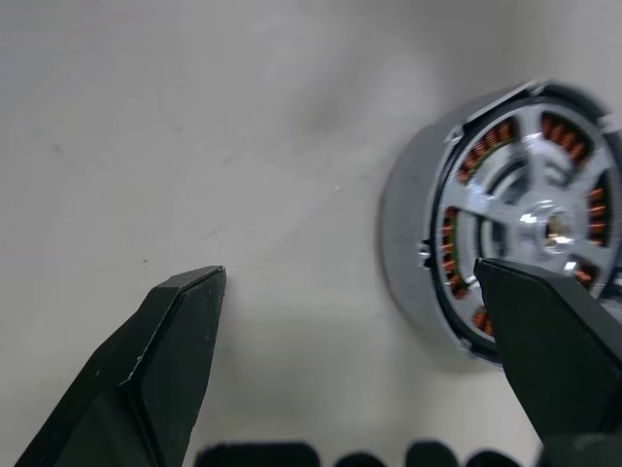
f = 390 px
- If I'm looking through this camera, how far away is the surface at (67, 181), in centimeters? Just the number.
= 9.9
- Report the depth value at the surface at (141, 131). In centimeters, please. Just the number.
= 10.5
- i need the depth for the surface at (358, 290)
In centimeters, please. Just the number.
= 12.8
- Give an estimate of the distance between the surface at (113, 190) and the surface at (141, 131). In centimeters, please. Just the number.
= 1.8
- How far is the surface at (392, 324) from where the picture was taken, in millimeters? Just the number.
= 132
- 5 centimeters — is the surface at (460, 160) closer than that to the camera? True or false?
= false
